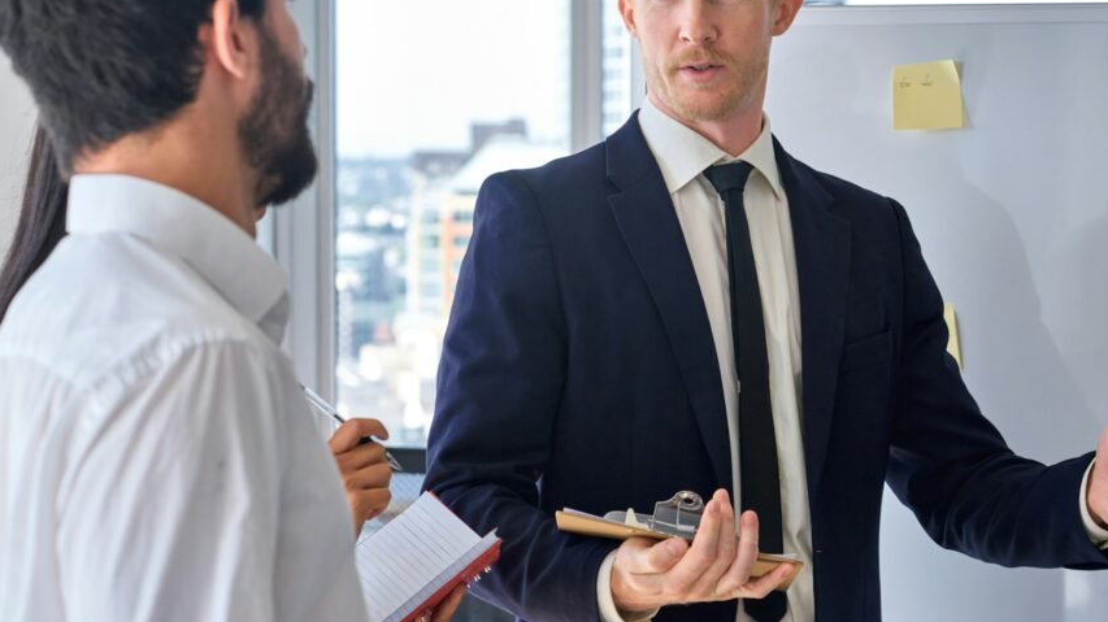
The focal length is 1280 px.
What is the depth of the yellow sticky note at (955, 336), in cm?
220.9
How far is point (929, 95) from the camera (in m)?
2.256
